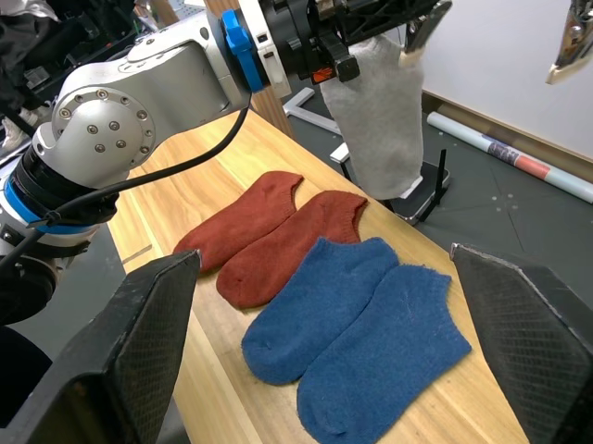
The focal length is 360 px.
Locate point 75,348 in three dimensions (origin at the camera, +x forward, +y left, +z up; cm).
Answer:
(6.0, 3.7, -2.2)

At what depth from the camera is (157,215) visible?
528 millimetres

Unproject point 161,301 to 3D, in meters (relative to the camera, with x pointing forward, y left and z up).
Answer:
(0.074, 0.028, -0.017)

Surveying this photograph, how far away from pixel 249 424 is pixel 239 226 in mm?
221

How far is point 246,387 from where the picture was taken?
1.073 feet

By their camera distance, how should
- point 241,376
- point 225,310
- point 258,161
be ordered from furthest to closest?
point 258,161 → point 225,310 → point 241,376

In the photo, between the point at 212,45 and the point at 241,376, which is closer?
the point at 212,45

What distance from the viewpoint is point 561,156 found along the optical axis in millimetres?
991

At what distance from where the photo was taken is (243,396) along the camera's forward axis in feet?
1.061

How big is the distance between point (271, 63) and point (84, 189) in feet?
0.471

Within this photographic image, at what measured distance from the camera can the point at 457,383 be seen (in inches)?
10.89

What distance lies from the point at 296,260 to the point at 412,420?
0.180 metres

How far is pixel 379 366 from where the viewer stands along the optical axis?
11.57 inches

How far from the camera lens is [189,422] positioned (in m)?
0.321

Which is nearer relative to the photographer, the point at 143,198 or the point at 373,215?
the point at 373,215

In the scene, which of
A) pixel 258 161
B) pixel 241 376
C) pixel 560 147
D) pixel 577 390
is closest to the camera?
pixel 577 390

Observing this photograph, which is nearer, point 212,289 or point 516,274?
point 516,274

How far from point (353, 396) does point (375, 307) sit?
0.252 ft

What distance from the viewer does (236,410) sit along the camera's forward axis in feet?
1.041

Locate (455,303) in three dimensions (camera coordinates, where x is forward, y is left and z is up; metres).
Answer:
(0.315, -0.139, -0.075)

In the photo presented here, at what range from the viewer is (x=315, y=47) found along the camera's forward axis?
0.210 meters

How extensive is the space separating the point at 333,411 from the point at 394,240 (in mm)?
175

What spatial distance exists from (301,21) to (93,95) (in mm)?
124
